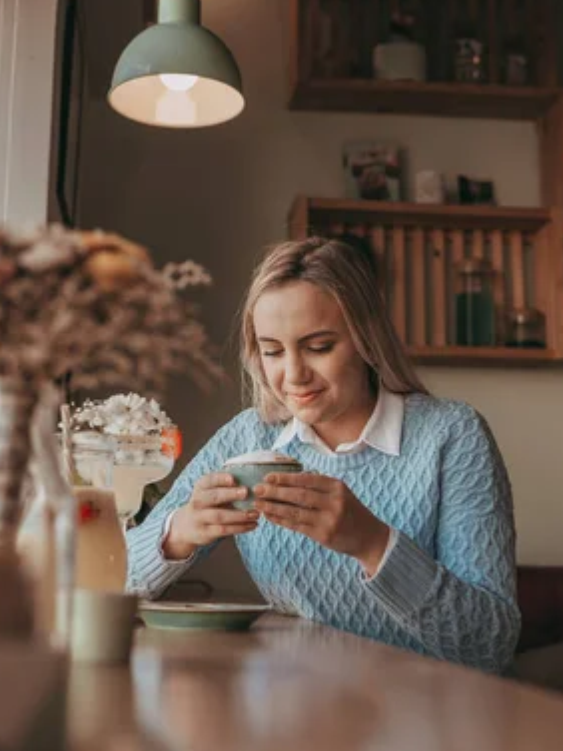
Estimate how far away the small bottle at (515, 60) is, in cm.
355.3
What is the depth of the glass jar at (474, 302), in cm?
343.4
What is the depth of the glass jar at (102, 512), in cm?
109.5
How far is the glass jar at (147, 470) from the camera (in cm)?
164.9
